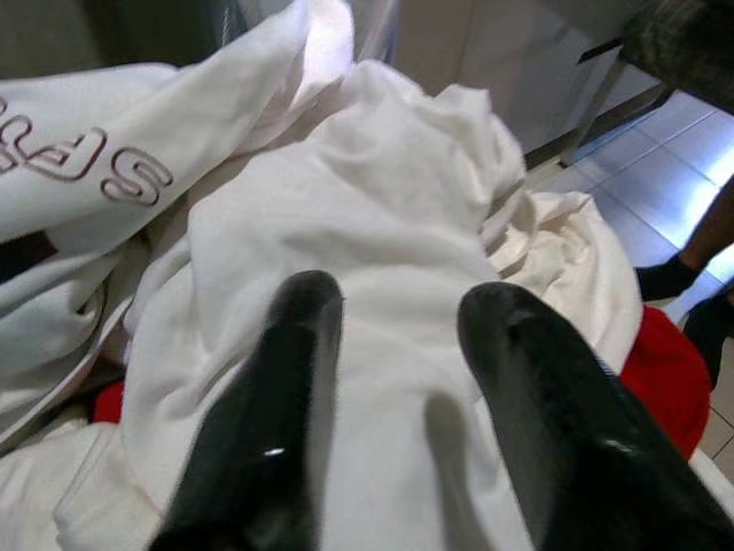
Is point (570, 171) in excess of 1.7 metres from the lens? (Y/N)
N
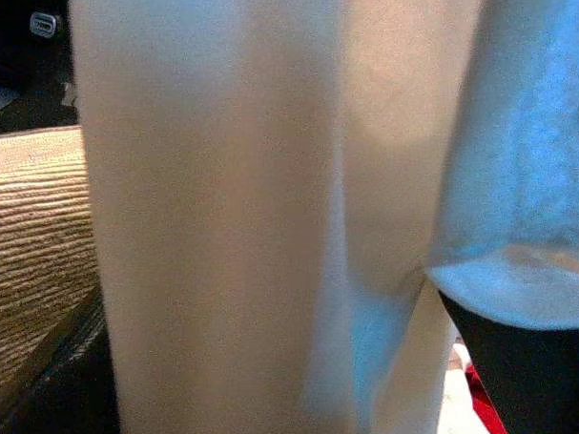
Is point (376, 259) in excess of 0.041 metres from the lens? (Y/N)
Y
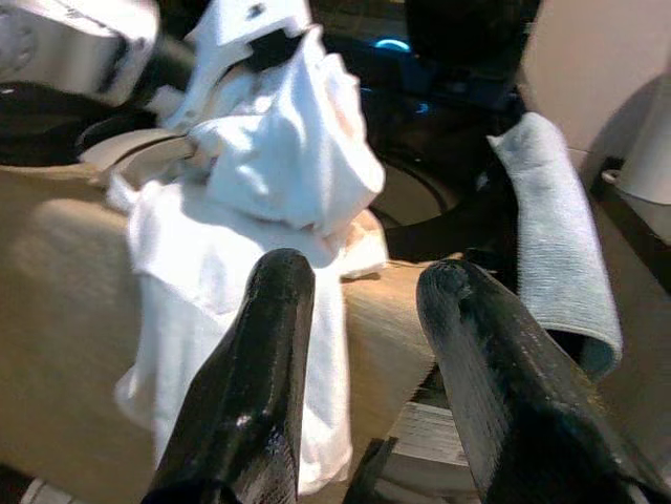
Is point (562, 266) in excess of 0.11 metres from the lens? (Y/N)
Y
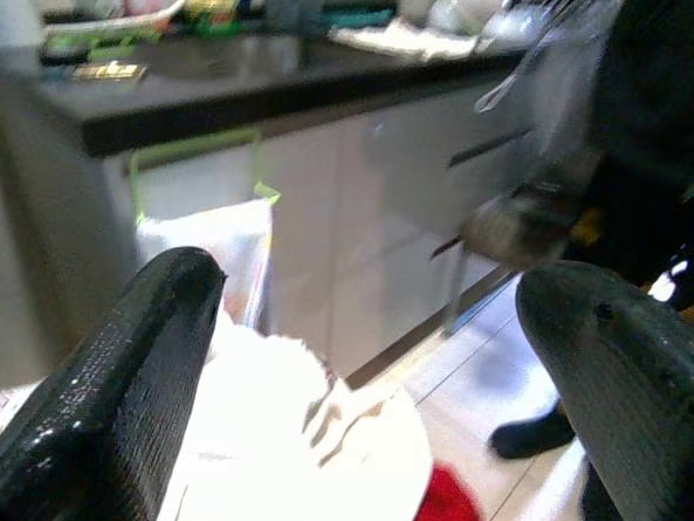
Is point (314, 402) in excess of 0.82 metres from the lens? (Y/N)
N
